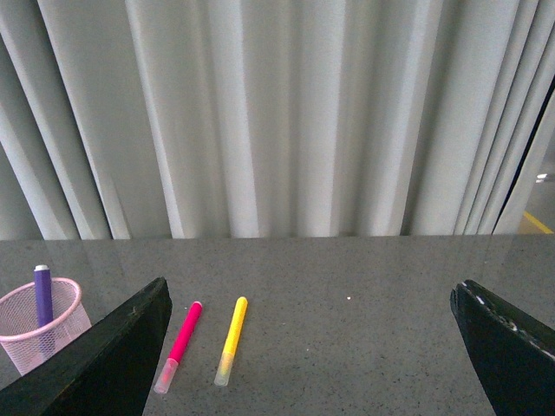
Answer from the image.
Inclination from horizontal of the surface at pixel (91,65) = 87°
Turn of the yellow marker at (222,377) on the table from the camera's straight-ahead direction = 8°
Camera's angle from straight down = 63°
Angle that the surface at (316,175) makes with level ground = 86°
